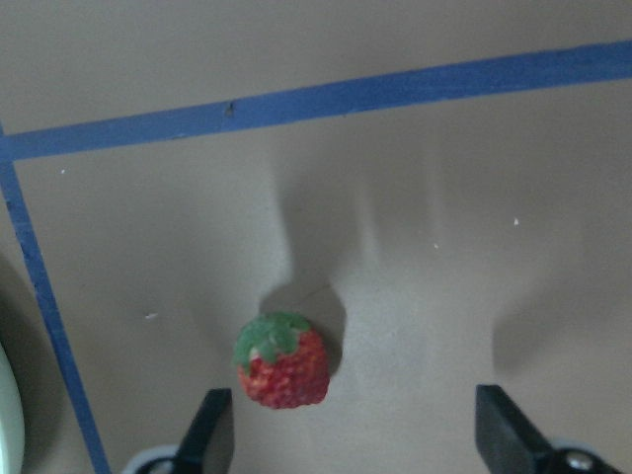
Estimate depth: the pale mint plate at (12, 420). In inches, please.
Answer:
About 7.5 inches
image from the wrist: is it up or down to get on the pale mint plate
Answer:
Down
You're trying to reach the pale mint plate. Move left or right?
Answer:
Left
